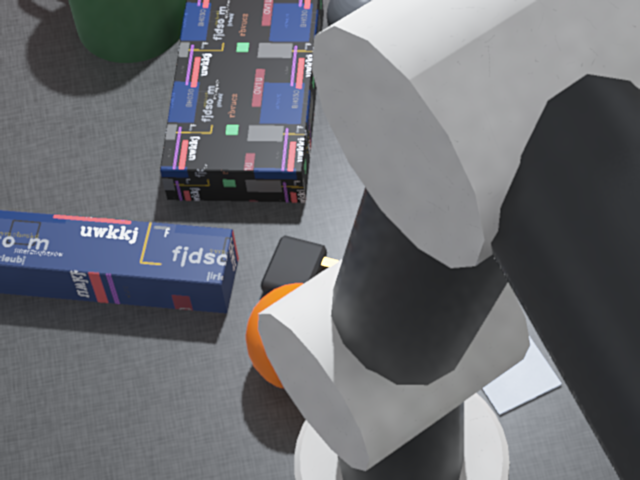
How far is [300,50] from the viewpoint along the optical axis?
122.3 centimetres

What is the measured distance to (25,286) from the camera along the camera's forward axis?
115.3cm

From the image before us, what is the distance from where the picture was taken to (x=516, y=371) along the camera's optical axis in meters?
1.101

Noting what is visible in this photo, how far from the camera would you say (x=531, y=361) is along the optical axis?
3.623ft

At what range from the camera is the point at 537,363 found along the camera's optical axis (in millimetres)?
1103

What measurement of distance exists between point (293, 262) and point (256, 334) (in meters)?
0.092

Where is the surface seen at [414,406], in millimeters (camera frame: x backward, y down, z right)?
(-875, 87, 49)

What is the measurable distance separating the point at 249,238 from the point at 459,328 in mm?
413

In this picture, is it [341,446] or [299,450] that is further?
[299,450]

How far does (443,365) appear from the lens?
2.779 feet

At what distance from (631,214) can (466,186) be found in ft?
0.184

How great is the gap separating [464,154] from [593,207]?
4.6cm

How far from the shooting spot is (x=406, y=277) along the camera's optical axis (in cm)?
72.9

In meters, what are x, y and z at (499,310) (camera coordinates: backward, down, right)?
(-0.884, 0.037, 0.095)

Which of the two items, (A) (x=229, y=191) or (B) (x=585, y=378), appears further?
(A) (x=229, y=191)

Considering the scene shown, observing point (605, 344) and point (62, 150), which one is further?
point (62, 150)

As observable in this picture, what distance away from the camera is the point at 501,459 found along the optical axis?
1.030 metres
